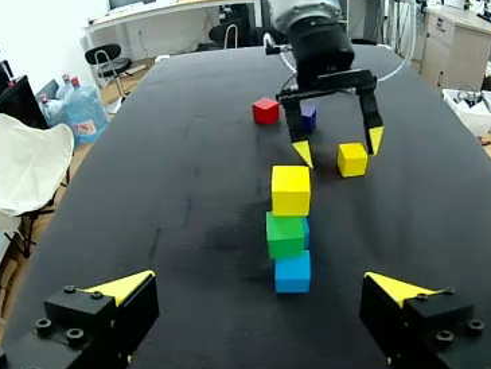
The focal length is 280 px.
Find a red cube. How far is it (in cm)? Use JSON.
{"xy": [267, 112], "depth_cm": 43.5}
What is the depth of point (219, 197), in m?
0.344
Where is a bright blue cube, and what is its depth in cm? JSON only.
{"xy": [291, 271], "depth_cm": 23.2}
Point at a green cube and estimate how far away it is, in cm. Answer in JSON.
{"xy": [285, 230], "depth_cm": 23.0}
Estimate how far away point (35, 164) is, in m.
1.097
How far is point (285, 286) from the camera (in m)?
0.236
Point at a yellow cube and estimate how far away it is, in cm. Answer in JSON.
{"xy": [291, 181], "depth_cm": 23.1}
